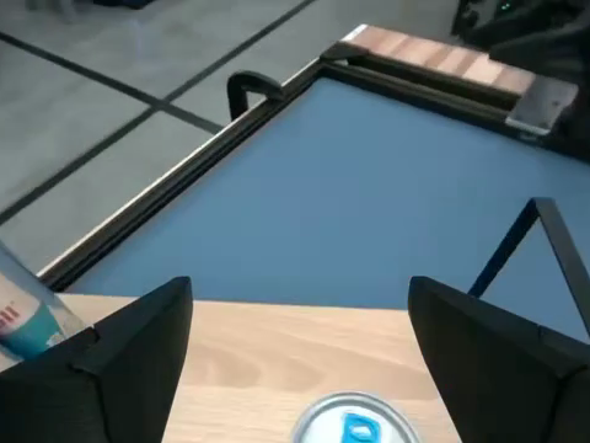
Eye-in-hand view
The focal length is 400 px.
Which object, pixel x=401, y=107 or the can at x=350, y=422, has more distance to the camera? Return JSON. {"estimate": "pixel x=401, y=107"}
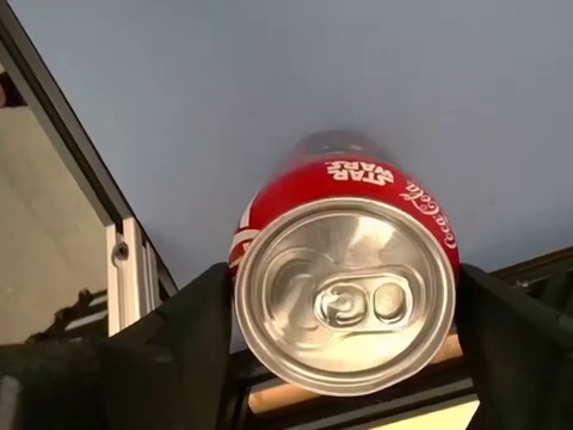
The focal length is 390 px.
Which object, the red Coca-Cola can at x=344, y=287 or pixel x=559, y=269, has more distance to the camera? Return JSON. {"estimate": "pixel x=559, y=269"}
